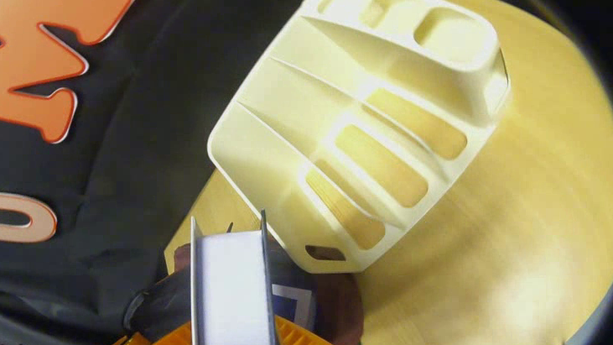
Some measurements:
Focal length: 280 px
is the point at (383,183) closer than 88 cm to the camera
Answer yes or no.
Yes.
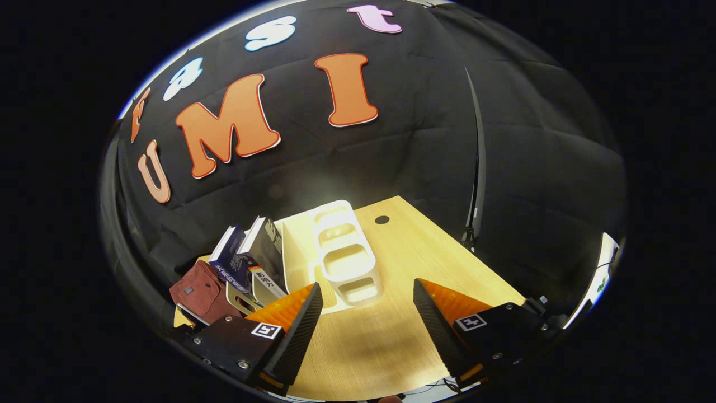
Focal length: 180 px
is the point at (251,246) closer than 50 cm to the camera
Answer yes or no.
Yes.
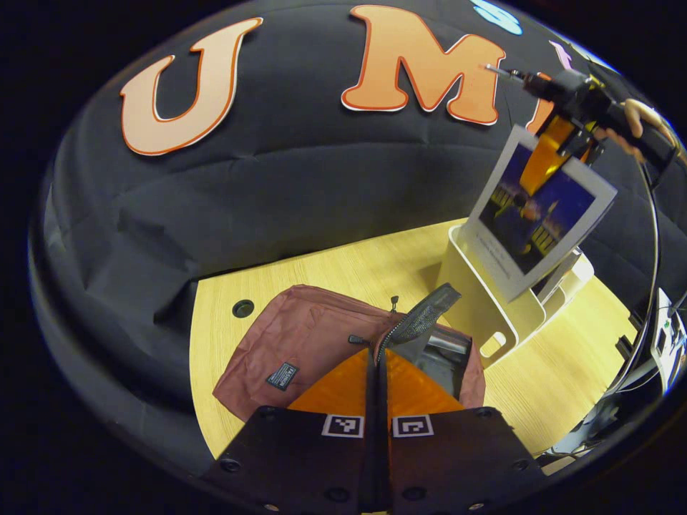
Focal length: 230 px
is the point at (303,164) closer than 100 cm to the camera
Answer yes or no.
Yes.
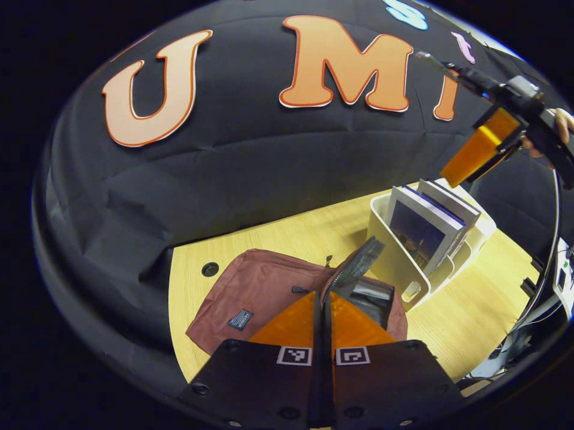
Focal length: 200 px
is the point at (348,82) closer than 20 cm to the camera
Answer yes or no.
No.
